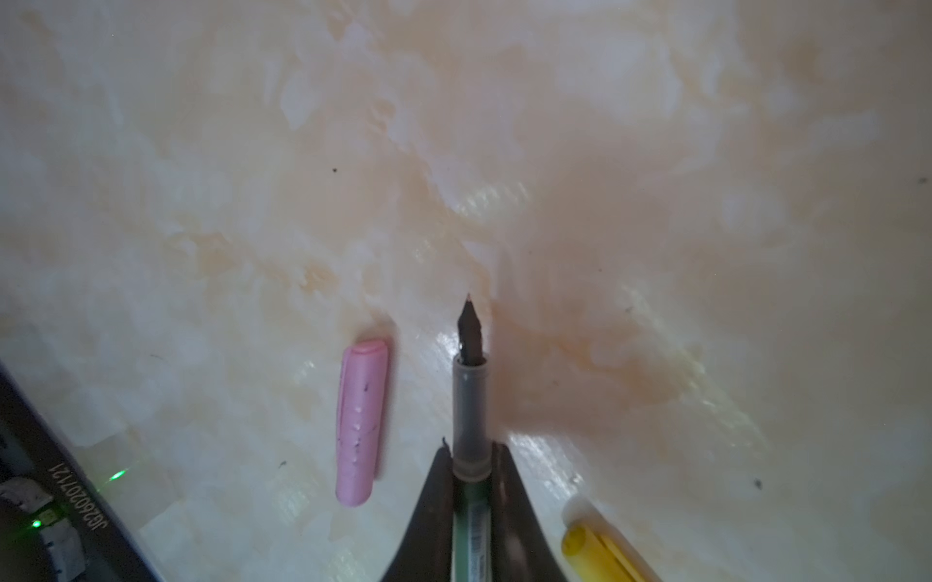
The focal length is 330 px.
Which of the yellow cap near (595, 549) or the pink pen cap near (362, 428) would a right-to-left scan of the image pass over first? the yellow cap
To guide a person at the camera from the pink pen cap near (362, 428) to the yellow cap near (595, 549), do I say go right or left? right
